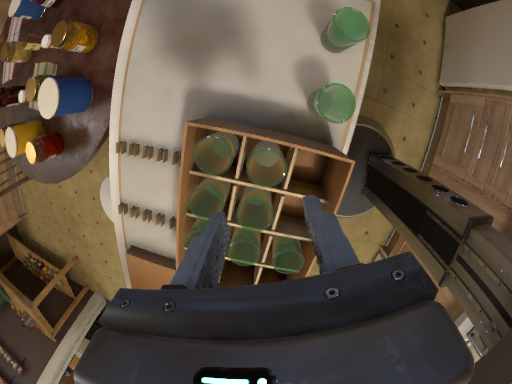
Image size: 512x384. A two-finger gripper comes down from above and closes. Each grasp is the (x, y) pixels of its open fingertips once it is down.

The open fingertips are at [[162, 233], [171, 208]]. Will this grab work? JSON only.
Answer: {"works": false, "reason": "slips"}

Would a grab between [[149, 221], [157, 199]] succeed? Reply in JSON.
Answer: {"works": false, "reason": "slips"}

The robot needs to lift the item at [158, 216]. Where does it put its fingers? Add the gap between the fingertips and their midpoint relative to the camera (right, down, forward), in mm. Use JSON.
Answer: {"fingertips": [[158, 229], [164, 206]], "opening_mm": 59, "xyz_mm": [-187, 52, 395]}

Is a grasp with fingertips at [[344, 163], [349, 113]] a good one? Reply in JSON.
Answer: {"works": false, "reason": "finger_hits_object"}

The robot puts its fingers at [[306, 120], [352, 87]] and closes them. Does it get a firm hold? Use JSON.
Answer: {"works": true}

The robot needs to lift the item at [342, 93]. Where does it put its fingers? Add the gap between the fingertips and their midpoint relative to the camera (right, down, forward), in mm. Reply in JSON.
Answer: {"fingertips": [[327, 77], [330, 129]], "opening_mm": 71, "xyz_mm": [97, -116, 257]}

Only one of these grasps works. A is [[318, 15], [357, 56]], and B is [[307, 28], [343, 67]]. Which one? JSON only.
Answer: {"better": "A", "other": "slips"}

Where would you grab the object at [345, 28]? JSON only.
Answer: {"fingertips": [[324, 13], [362, 49]]}

